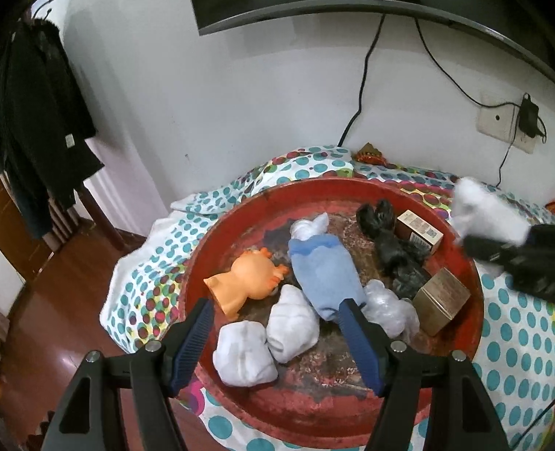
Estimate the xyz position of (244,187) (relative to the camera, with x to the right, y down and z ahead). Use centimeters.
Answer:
(-7.6, -8.8, 50.4)

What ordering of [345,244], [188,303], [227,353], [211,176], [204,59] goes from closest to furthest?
[227,353] → [188,303] → [345,244] → [204,59] → [211,176]

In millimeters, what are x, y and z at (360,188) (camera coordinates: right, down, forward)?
(122, -56, 312)

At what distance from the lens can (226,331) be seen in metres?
0.17

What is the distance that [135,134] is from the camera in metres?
0.63

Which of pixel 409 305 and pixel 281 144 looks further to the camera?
pixel 281 144

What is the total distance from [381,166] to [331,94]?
0.567 feet

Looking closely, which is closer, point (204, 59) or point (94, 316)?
point (204, 59)

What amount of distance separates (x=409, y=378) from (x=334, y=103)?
448 millimetres

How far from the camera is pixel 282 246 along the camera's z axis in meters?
0.29

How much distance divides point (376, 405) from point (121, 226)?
1605 mm

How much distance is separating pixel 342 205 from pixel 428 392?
27.5 centimetres

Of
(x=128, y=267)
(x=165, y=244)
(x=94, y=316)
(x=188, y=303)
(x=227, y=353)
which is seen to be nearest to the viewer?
(x=227, y=353)

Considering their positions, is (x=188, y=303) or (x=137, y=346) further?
(x=137, y=346)

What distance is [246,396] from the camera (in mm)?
155

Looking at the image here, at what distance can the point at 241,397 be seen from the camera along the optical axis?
150mm

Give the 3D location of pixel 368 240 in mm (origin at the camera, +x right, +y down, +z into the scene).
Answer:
(118, 18, 275)

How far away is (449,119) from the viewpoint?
0.982 feet

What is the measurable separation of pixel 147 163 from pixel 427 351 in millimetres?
911

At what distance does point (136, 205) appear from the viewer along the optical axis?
96.8 cm

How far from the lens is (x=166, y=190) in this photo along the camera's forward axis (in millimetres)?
783

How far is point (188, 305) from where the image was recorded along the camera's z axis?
0.20 m

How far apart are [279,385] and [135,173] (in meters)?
0.94
